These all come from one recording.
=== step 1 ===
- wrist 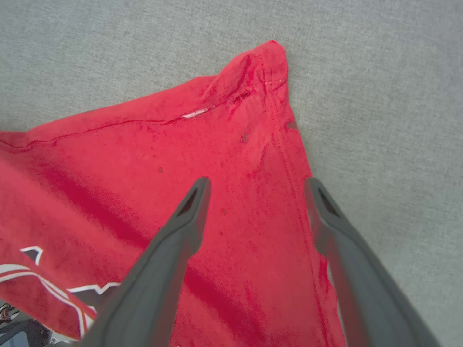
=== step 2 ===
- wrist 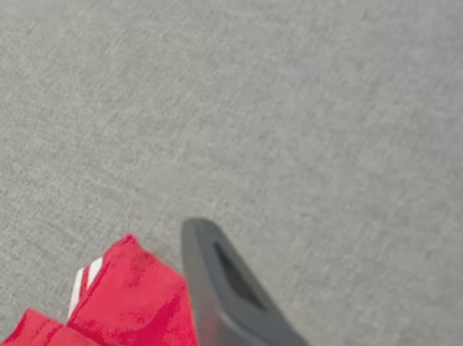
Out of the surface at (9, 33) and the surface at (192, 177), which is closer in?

The surface at (192, 177).

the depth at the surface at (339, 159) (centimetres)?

Its depth is about 25.3 centimeters.

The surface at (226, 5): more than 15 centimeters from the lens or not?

Yep

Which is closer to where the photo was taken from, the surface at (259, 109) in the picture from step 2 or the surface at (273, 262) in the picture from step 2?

The surface at (273, 262) in the picture from step 2 is closer to the camera.

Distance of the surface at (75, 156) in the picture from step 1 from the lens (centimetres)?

The camera is 20.2 centimeters from the surface at (75, 156) in the picture from step 1.

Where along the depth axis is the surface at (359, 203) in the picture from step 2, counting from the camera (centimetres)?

Looks like 24.0 centimeters.

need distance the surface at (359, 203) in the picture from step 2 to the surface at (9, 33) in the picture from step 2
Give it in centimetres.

roughly 24.4 centimeters

